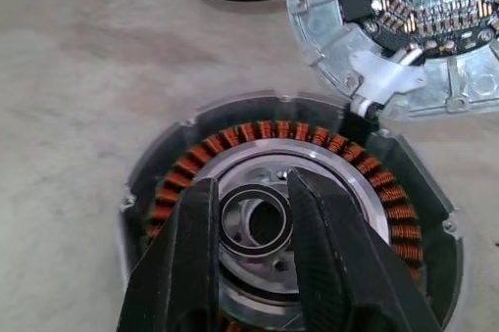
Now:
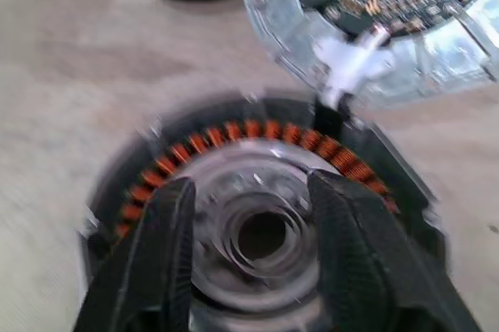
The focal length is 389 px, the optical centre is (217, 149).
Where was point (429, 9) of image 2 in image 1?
[463, 34]
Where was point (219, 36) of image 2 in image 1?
[249, 35]
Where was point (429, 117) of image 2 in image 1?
[446, 133]
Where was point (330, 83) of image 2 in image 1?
[361, 92]
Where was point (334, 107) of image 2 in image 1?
[362, 114]
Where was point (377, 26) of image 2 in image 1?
[412, 44]
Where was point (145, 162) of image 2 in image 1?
[178, 148]
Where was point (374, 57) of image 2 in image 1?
[406, 72]
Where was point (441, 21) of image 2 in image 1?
[473, 46]
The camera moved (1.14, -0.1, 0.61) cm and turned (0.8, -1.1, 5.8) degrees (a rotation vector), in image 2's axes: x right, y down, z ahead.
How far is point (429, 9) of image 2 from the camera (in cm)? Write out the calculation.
In image 1: (463, 34)
Lens distortion: small
Without the rotation = (463, 34) rotated by (-0.8, 1.1, -5.8) degrees = (460, 14)
Shift in x = 460 - 429 = 31 px
Pixels from centre = 460 - 217 = 243 px
Depth = (focal length * move right - pixels from centre * move ahead) / shift = (389 * 1.14 - 243 * 0.61) / 31 = (443.46 - 148.23) / 31 = 295.23 / 31 = 9.5 cm
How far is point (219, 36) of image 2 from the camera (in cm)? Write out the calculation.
In image 1: (249, 35)
Lens distortion: small
Without the rotation = (249, 35) rotated by (-0.8, 1.1, -5.8) degrees = (245, 38)
Shift in x = 245 - 219 = 26 px
Pixels from centre = 245 - 217 = 28 px
Depth = (focal length * move right - pixels from centre * move ahead) / shift = (389 * 1.14 - 28 * 0.61) / 26 = (443.46 - 17.08) / 26 = 426.38 / 26 = 16.4 cm
